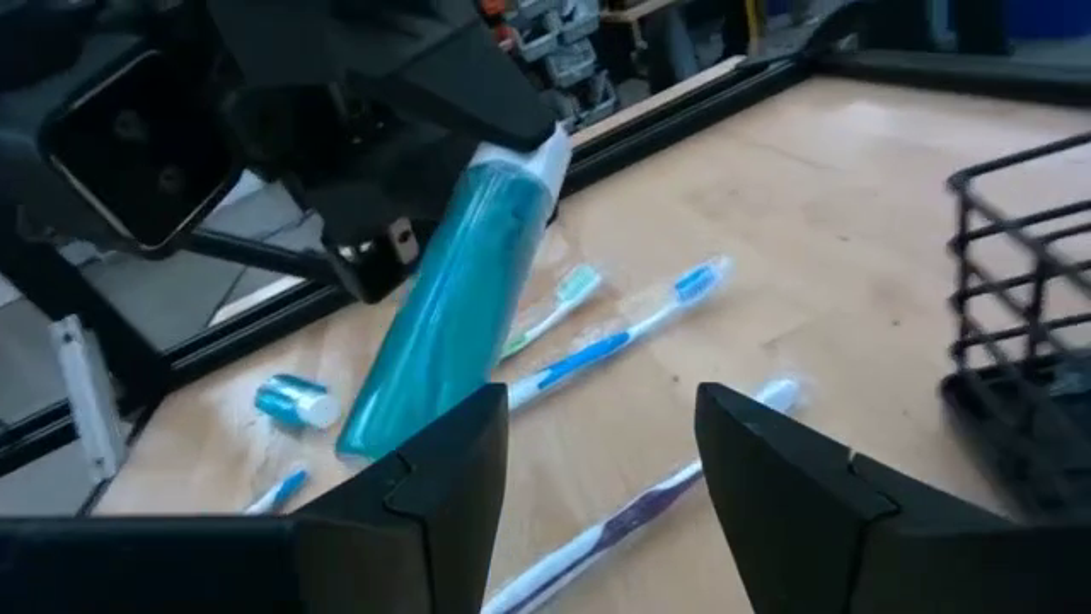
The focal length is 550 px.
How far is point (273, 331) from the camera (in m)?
0.55
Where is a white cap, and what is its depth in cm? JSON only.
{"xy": [542, 162], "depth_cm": 12.6}
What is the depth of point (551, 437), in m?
0.29
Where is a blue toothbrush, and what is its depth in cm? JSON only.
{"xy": [694, 287], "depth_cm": 32.0}
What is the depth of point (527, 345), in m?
0.37
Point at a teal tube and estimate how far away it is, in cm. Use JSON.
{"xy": [437, 357], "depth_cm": 10.1}
